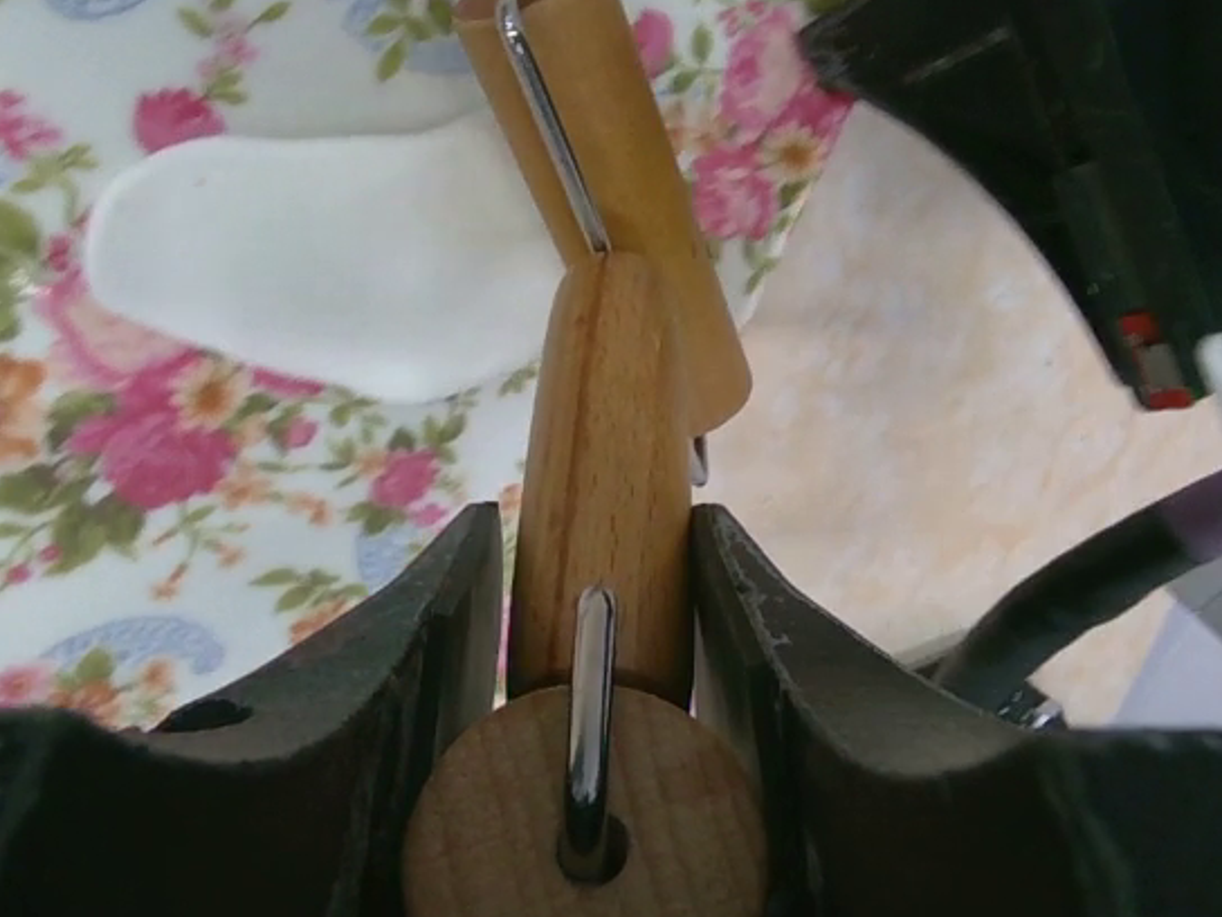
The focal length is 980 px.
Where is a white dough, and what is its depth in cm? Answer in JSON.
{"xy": [344, 259], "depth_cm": 21.3}
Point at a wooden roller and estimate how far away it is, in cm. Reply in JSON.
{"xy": [603, 486], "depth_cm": 12.9}
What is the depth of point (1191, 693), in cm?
58.5
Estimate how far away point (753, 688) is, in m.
0.080
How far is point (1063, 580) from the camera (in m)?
0.109
